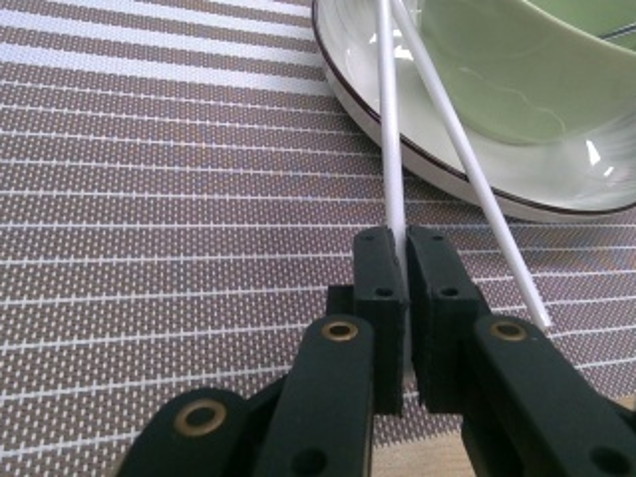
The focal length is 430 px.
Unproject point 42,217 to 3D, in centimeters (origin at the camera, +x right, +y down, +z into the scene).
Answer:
(-8.4, -0.6, 14.0)

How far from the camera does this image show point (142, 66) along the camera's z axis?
188 mm

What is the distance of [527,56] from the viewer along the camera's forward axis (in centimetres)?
14.7

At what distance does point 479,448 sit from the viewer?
70 mm

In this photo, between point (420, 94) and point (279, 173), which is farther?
point (420, 94)

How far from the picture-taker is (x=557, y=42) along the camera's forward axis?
138mm

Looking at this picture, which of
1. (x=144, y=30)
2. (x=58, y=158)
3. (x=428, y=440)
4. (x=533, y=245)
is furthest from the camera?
(x=144, y=30)

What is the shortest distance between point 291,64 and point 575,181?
0.149 metres

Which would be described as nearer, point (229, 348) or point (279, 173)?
point (229, 348)

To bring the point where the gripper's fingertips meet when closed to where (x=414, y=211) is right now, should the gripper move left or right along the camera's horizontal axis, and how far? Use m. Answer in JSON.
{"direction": "right", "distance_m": 0.021}

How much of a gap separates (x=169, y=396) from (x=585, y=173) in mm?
204

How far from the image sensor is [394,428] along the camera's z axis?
0.125 metres

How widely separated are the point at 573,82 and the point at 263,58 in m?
0.137

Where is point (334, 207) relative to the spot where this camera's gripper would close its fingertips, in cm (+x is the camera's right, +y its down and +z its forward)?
(-1.3, -1.9, 5.5)

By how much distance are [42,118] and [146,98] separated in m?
0.036

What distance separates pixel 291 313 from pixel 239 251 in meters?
0.028

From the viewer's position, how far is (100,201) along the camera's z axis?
147 mm

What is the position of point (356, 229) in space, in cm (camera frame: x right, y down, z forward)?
(1.5, -0.3, 16.4)

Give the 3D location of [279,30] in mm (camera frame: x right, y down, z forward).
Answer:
(-20, -109, 227)

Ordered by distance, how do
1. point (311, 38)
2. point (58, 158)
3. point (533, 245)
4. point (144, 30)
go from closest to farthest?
point (58, 158), point (533, 245), point (144, 30), point (311, 38)

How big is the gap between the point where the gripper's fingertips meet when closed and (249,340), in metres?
0.049

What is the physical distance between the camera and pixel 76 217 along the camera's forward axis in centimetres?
14.2

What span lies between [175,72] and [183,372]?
5.13 inches

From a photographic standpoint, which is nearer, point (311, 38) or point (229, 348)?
point (229, 348)

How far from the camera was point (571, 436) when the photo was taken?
0.157ft

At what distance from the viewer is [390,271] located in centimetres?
8.6

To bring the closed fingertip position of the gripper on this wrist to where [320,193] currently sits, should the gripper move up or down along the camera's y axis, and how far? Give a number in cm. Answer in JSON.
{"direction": "up", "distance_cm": 2.5}
